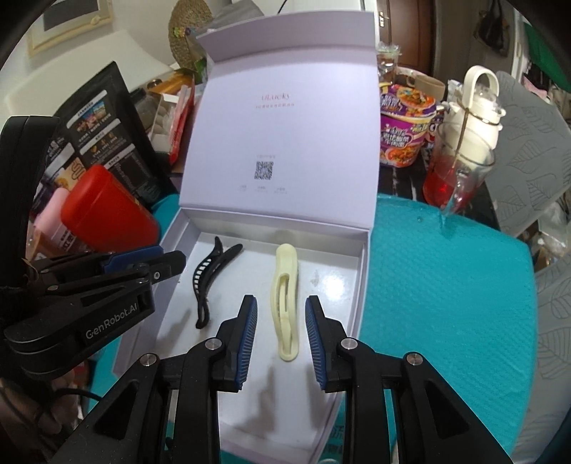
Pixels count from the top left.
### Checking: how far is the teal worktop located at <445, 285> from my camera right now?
About 7.5 in

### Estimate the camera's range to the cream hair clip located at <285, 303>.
About 7.8 in

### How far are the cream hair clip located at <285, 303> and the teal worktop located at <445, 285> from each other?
About 7.0 in

